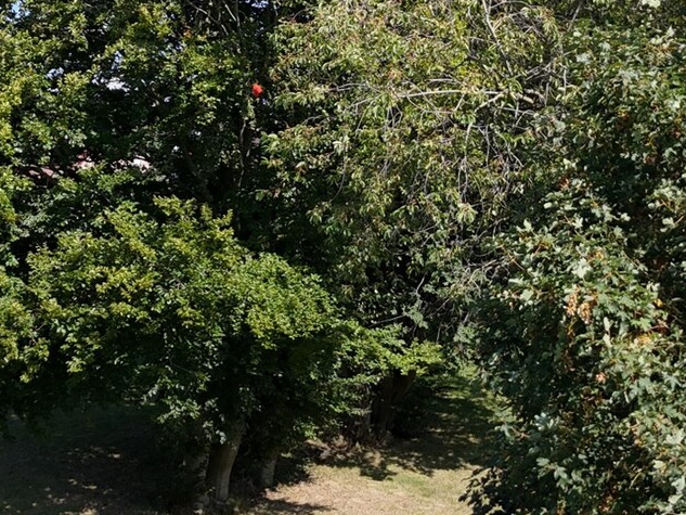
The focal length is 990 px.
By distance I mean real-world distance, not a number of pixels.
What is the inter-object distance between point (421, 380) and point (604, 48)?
42.9 feet

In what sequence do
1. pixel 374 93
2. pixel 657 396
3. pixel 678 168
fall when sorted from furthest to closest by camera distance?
1. pixel 374 93
2. pixel 678 168
3. pixel 657 396

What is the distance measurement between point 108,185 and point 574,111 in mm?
8330

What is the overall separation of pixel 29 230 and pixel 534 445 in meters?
9.59

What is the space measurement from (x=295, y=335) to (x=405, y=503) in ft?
19.0

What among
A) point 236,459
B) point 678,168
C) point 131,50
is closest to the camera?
point 678,168

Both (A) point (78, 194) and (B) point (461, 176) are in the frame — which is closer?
(B) point (461, 176)

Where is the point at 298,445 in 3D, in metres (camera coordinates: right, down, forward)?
(-0.78, 3.17, 17.14)

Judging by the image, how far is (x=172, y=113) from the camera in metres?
14.3

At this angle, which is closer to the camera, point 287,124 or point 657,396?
point 657,396

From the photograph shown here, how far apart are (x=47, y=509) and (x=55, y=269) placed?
5.40 metres

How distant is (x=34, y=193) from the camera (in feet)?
45.9

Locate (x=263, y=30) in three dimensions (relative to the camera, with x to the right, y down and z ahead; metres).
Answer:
(-1.16, -3.31, 14.25)

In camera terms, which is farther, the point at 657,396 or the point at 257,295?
the point at 257,295

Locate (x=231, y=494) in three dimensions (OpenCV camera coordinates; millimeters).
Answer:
(-1937, 4049, 17258)

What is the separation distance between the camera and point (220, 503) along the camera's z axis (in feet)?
54.6

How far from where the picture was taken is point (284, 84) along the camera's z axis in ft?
44.7

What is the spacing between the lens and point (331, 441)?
2003 centimetres

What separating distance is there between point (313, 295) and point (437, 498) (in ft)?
19.1

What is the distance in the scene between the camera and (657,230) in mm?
6651

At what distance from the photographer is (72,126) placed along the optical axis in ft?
45.9

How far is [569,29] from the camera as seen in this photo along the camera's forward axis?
11186 mm

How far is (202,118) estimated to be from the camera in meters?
14.1
